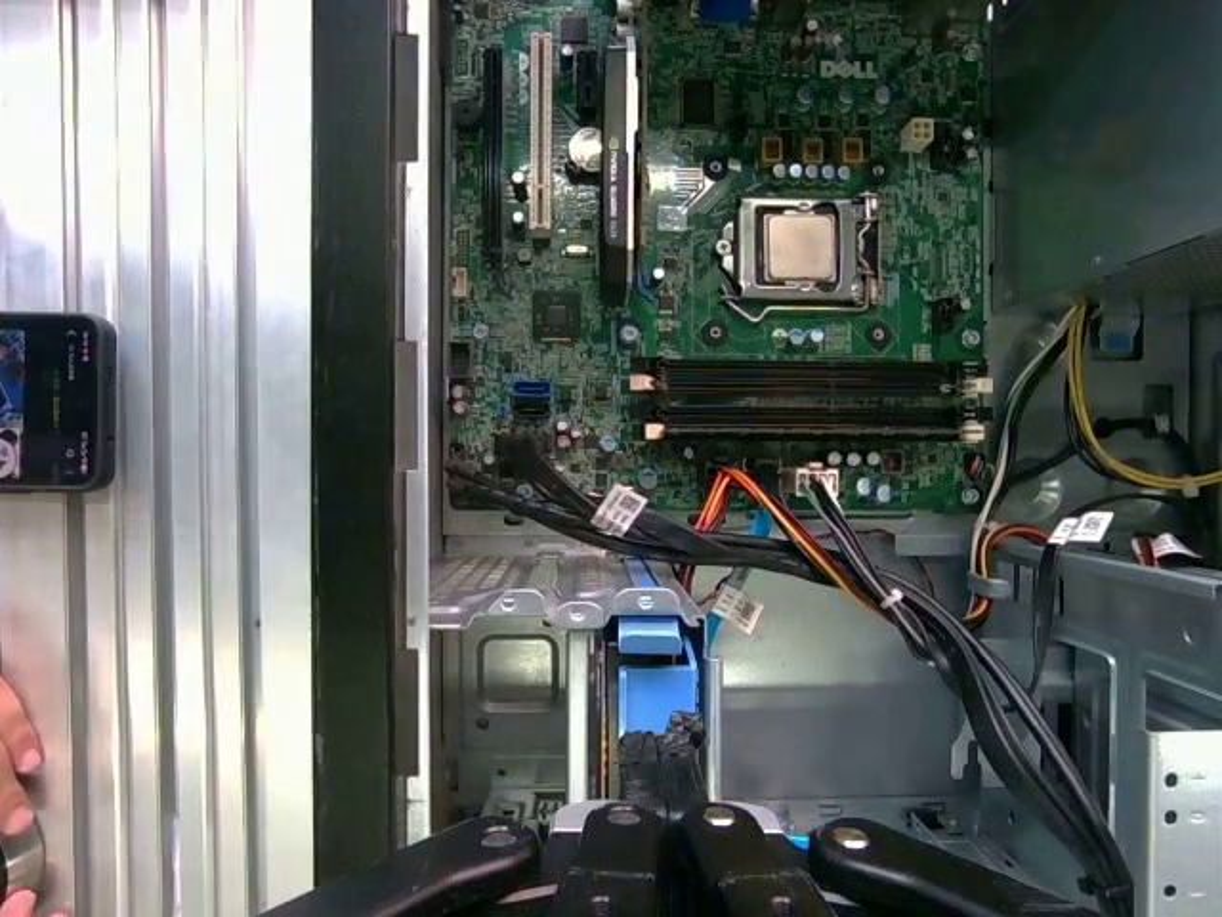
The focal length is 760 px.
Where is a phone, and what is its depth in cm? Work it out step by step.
Location: (52, 402)
Edge pixels: (59, 314), (59, 491)
Apparent size = 491 - 314 = 177 px
Physical size ~ 7.9 cm
Distance = focal length * physical size / apparent size = 760 * 7.9 / 177 = 33.9 cm
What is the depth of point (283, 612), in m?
0.351
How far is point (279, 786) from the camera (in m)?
0.352
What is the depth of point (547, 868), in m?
0.106
